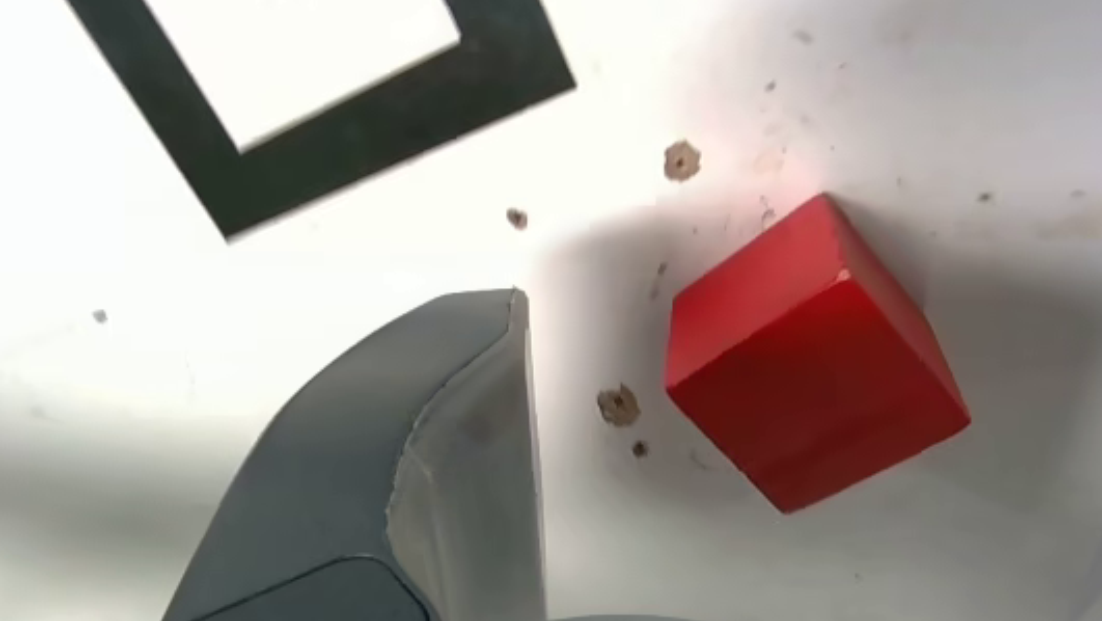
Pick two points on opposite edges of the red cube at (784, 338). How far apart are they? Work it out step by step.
True size: about 5.3 cm
Edge pixels: (727, 259), (880, 469)
Size in pixels = sqrt((880 - 727)^2 + (469 - 259)^2) = 260 px
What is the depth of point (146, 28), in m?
0.178
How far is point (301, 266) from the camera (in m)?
0.205
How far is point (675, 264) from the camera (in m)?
0.184
